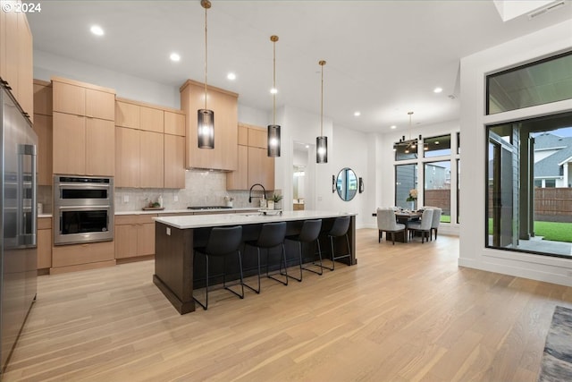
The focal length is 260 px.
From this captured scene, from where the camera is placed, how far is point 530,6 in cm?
333

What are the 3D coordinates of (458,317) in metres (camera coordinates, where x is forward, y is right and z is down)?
(2.66, 1.75, 1.28)

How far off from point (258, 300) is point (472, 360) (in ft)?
6.69

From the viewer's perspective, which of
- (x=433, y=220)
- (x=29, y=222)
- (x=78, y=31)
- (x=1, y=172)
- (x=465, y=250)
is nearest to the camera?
(x=1, y=172)

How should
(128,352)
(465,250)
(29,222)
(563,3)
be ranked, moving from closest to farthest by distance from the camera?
(128,352) < (29,222) < (563,3) < (465,250)

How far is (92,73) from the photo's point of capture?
187 inches

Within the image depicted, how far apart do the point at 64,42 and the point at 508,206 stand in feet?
24.8

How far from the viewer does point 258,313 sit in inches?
107

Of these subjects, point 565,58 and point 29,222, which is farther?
point 565,58

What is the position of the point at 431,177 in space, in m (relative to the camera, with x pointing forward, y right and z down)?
(8.77, 4.87, -0.45)

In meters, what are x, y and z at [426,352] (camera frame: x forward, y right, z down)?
(2.08, 1.12, 1.28)

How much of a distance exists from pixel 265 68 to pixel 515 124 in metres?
4.23

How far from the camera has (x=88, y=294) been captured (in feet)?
10.5

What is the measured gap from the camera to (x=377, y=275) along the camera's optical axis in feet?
13.2

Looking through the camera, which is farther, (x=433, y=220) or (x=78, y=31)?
(x=433, y=220)

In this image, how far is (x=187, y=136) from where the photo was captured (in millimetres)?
5375

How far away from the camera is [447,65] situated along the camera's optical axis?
4750 mm

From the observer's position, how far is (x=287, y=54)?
4363 mm

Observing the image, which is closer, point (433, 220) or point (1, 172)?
point (1, 172)

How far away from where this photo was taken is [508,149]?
14.1 feet

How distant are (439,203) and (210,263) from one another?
7.90m

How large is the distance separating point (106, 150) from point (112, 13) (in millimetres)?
2077

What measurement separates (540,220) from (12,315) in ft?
20.8
